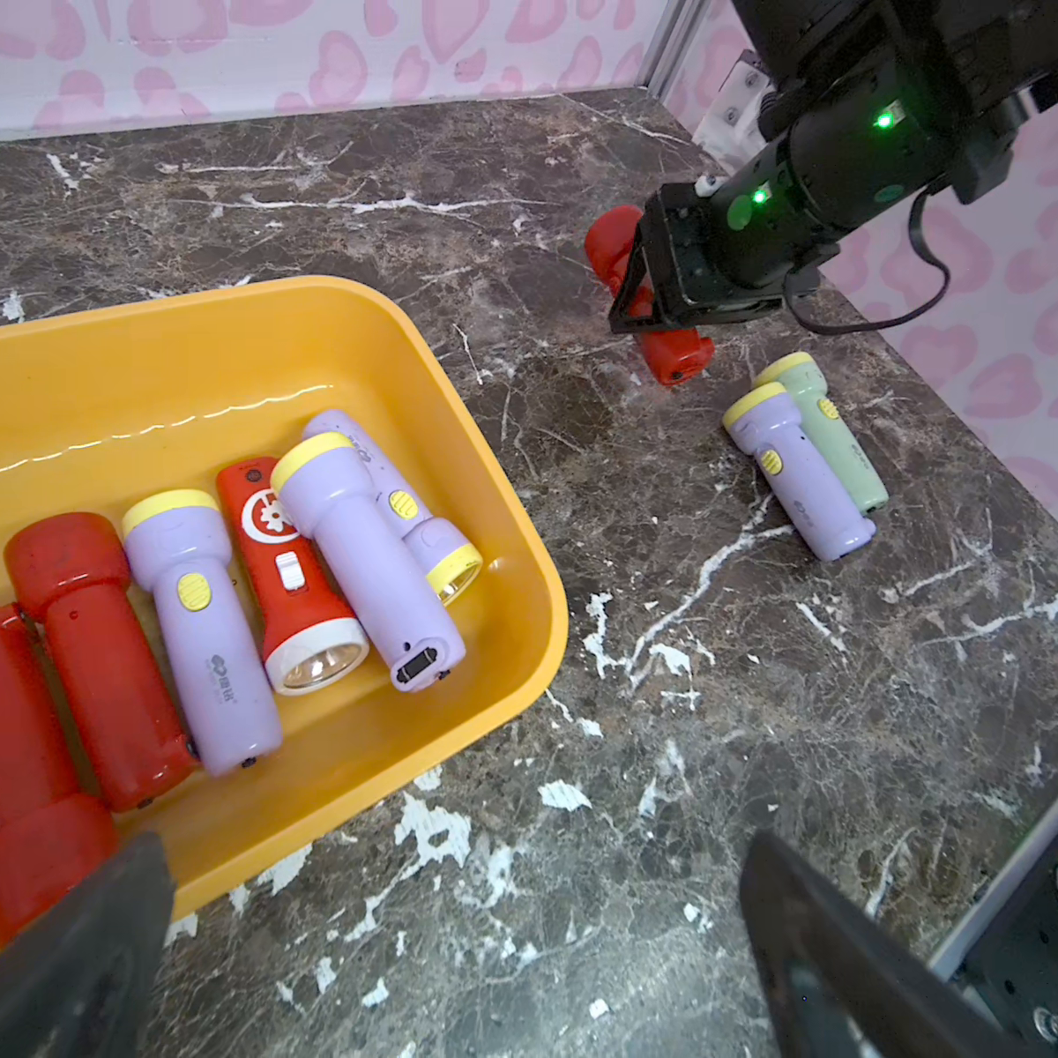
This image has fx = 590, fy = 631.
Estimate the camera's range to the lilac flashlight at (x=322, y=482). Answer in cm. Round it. ~28 cm
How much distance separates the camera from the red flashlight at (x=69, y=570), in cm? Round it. ~25 cm
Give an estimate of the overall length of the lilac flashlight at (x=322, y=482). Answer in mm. ~121 mm
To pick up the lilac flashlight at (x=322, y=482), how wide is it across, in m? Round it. ~0.03 m
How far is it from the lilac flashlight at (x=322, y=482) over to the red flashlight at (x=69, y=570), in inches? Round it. ~4 in
